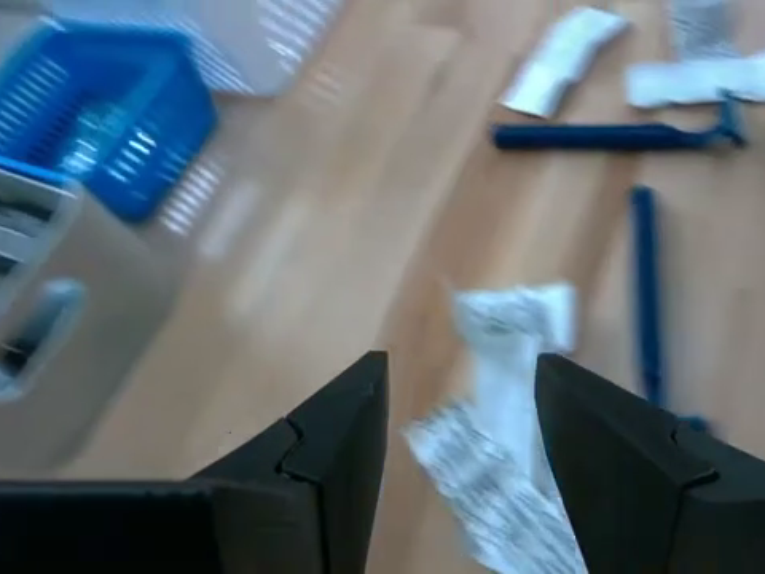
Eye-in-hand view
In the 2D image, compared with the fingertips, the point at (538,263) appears higher.
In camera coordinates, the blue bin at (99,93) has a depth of 38.9 cm.
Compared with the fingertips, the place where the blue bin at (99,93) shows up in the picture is higher.
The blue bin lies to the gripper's left.
